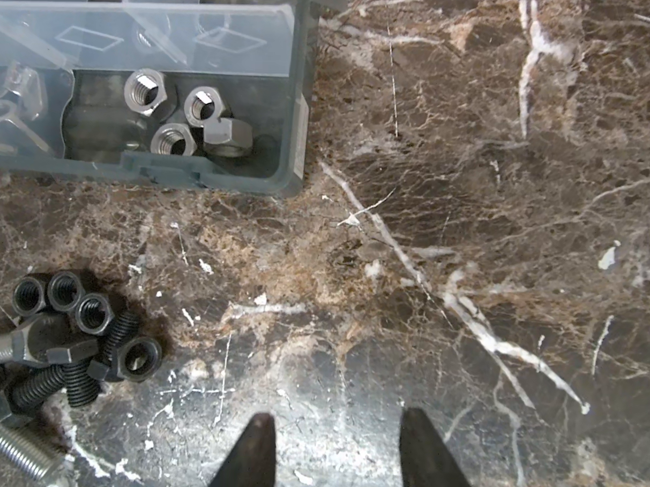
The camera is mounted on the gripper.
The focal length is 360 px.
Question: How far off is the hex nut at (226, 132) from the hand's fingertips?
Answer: 0.13 m

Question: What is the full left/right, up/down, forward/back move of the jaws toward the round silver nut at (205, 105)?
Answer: 0.07 m left, 0.05 m up and 0.15 m forward

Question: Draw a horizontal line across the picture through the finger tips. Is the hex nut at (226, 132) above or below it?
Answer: above

